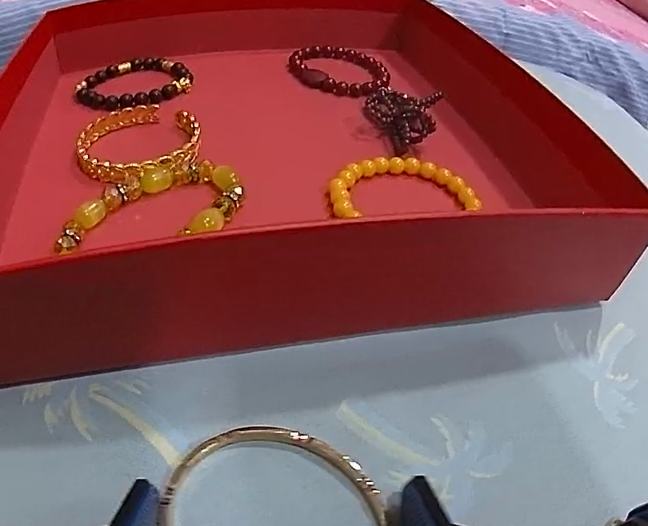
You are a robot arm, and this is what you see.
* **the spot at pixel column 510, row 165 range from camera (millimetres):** 236
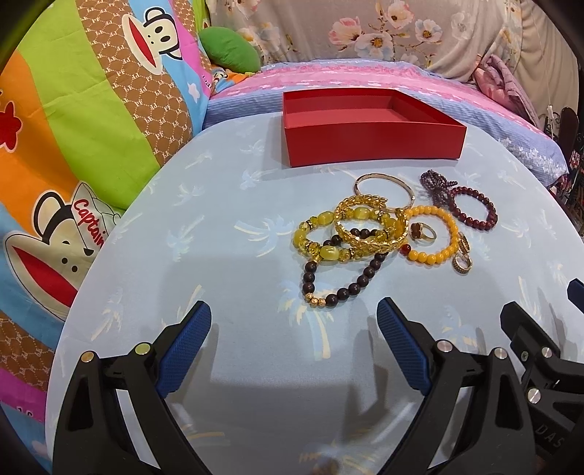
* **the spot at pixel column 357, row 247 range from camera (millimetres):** 153
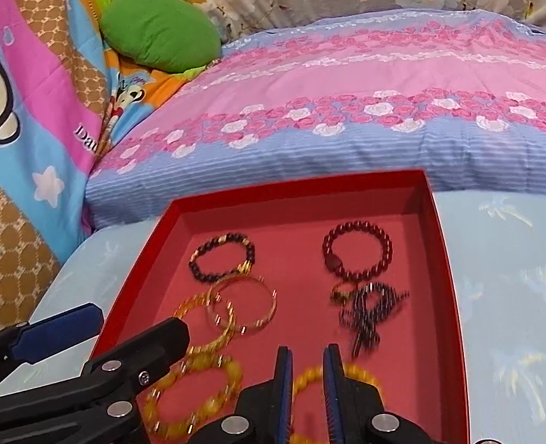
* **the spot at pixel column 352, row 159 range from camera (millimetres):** 356
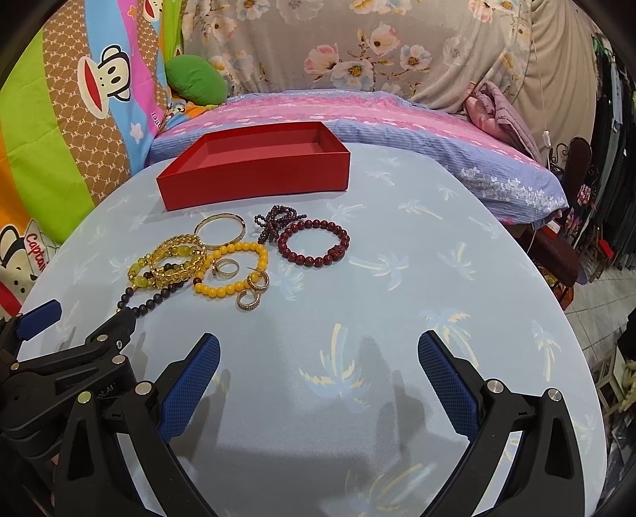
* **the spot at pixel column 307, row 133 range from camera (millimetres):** 438
